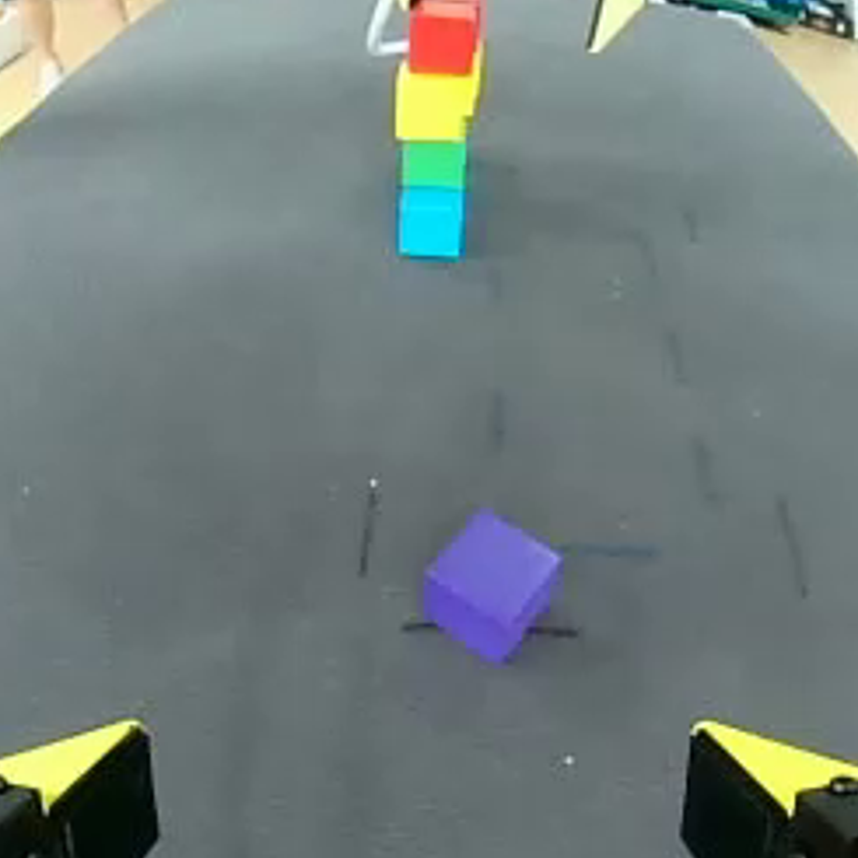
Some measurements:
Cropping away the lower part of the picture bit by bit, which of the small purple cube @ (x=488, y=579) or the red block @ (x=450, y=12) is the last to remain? the red block
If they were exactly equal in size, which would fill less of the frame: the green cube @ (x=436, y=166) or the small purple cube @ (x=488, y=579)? the green cube
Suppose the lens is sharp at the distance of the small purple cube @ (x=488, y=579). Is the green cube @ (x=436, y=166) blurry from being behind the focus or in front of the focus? behind the focus
